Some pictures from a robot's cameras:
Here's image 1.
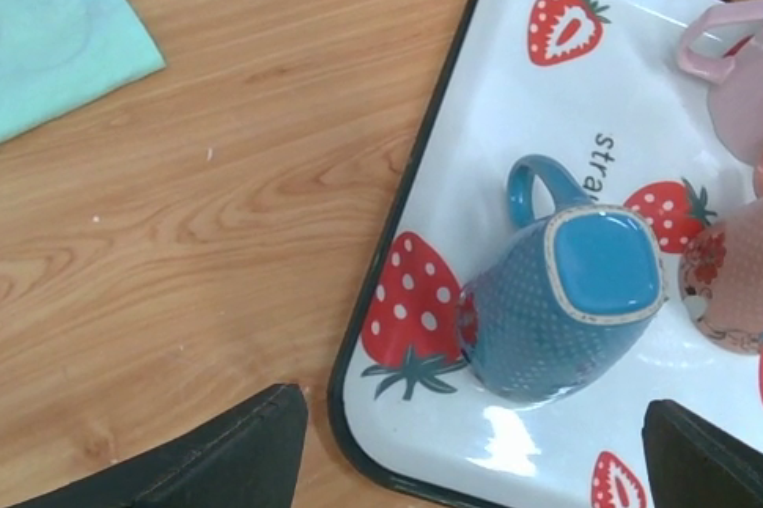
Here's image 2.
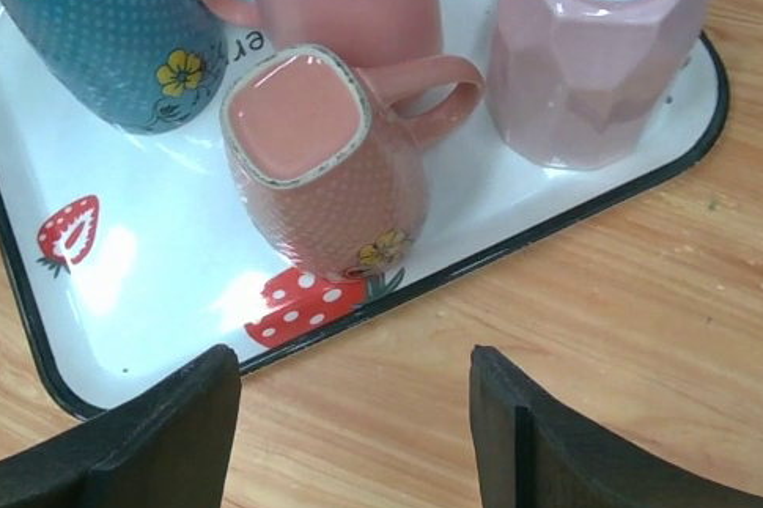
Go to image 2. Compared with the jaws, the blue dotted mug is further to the left in the image.
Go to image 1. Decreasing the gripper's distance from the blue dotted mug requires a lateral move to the right.
